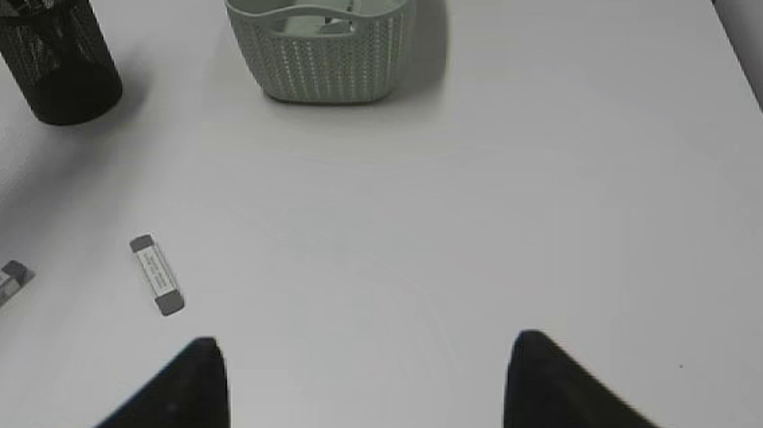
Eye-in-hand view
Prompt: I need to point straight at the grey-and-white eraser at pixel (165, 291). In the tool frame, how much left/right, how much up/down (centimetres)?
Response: It's 12.6 centimetres left and 12.8 centimetres down.

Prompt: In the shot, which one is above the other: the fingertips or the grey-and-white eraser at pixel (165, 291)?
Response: The grey-and-white eraser at pixel (165, 291) appears above the fingertips in the shot.

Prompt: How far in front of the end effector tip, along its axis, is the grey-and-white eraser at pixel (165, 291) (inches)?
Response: About 10.9 inches.

